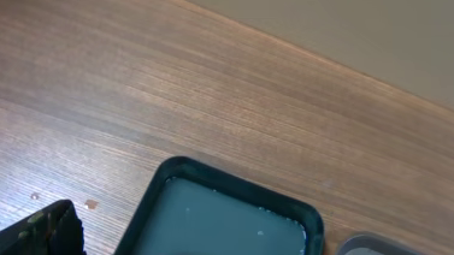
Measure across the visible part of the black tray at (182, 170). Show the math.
Physical size ≈ 20.0 cm
Edge pixels: (128, 227), (323, 227)
Size in pixels = 323 - 128 = 195 px
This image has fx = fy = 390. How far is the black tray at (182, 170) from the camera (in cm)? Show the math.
Depth = focal length * physical size / size in pixels = 390 * 20.0 / 195 = 40.0 cm
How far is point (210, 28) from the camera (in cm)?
60.3
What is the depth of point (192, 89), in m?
0.525
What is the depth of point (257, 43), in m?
0.610
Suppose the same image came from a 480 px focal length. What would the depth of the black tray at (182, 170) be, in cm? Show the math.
Depth = focal length * physical size / size in pixels = 480 * 20.0 / 195 = 49.2 cm
